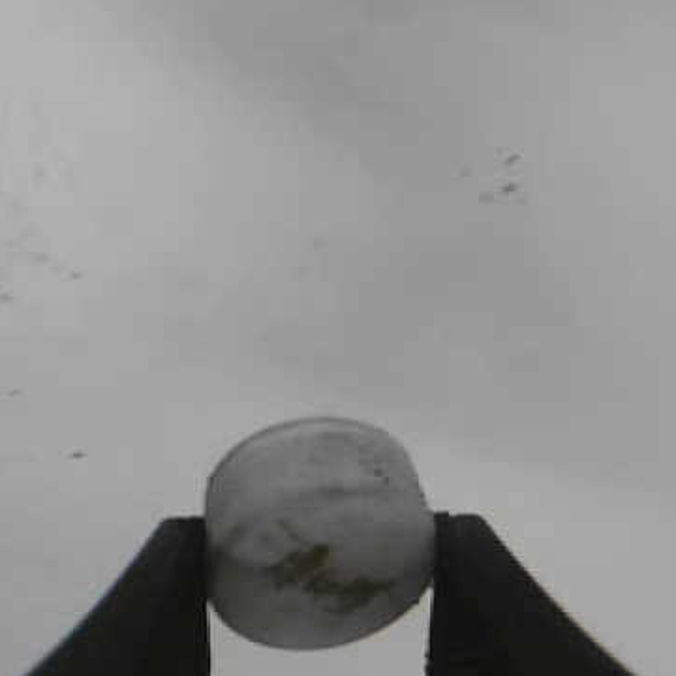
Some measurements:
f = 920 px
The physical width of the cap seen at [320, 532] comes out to 2.8 centimeters.
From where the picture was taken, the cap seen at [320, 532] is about 11.2 centimeters away.
